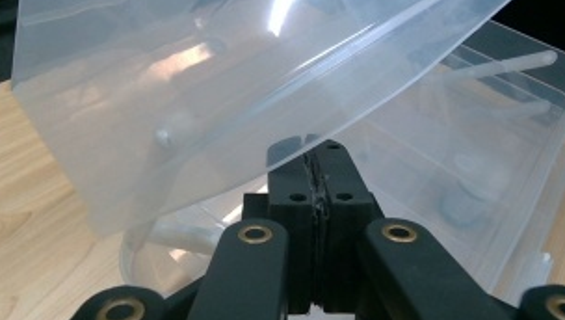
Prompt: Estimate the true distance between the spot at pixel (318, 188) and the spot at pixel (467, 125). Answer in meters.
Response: 0.443 meters

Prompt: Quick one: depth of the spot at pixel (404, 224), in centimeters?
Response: 8.0 centimeters

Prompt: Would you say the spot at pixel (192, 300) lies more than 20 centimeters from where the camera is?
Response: no

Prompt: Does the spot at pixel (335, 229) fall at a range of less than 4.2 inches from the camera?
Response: yes

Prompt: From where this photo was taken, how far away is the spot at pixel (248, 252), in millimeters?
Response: 71 millimeters

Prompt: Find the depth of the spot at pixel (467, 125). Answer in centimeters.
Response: 48.3 centimeters

